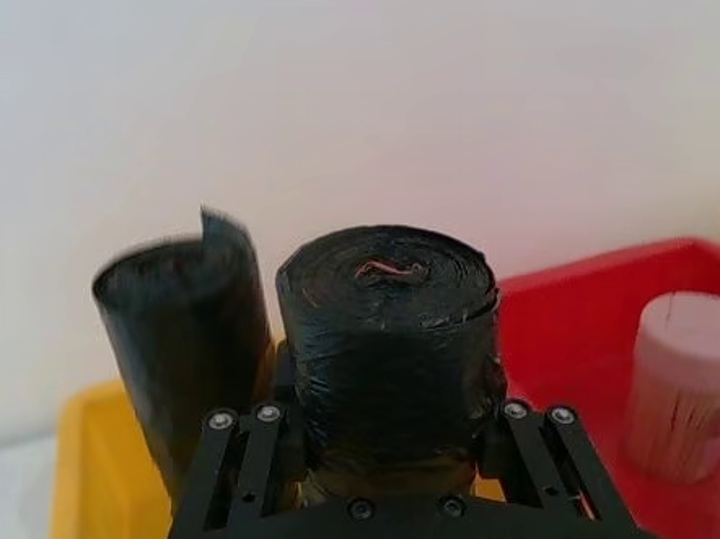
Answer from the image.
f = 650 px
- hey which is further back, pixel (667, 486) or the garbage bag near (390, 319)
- pixel (667, 486)
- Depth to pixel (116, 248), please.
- 0.354 m
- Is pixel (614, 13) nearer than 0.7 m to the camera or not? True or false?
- true
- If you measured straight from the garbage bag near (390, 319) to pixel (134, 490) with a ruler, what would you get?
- 0.245 m
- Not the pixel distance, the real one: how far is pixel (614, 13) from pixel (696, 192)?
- 0.155 m
